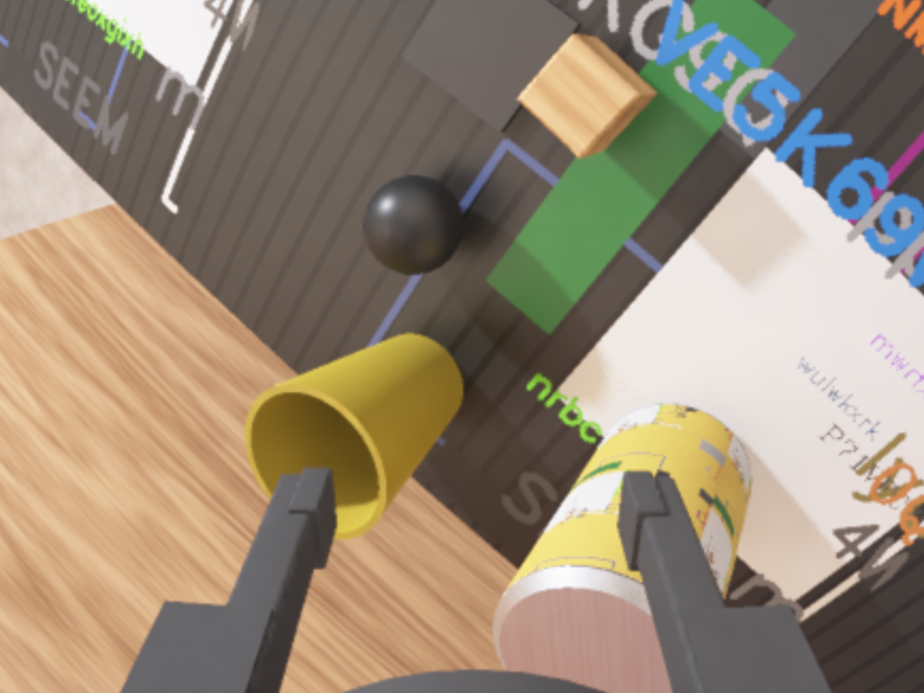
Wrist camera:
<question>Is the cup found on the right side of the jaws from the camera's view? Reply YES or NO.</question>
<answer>NO.</answer>
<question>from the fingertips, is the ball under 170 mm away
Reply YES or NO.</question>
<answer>YES.</answer>
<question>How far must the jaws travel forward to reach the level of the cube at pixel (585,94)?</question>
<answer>108 mm.</answer>
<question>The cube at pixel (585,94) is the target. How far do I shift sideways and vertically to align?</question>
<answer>Right: 36 mm, up: 87 mm.</answer>
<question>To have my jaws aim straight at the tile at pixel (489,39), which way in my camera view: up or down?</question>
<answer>Up.</answer>
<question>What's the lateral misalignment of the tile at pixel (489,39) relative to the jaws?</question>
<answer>Right: 5 mm.</answer>
